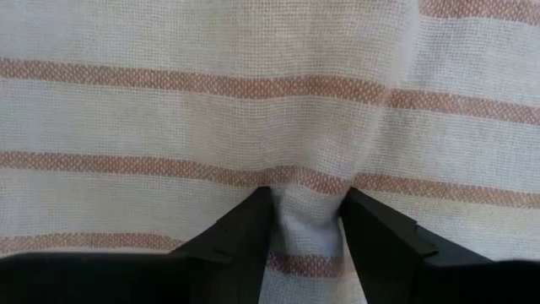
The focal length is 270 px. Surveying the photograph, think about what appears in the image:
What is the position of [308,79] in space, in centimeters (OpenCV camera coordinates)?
(1.3, -2.6, 9.5)

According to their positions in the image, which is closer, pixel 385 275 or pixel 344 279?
pixel 385 275

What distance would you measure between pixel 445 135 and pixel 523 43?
0.140ft

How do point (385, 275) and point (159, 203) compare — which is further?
point (159, 203)

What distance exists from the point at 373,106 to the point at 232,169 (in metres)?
0.055

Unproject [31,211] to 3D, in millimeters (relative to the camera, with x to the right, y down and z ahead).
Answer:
(-96, 23, 108)

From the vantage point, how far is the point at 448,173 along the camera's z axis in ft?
0.332

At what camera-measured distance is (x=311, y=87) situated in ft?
0.310

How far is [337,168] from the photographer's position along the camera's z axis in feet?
0.308

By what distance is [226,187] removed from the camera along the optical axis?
10.6cm

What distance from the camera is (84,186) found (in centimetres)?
10.6

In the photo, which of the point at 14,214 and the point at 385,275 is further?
the point at 14,214

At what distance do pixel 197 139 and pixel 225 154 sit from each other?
12 mm

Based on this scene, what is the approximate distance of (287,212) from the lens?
99mm

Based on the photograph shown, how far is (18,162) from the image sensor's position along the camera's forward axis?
10.3 centimetres

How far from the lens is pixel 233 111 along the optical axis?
100mm

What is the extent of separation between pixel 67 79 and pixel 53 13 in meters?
0.022

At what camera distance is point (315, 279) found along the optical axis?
0.338 ft

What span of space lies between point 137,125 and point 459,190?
4.89 inches

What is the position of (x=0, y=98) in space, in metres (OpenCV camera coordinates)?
(-0.099, -0.021, 0.099)

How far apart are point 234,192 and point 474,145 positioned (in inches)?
3.61
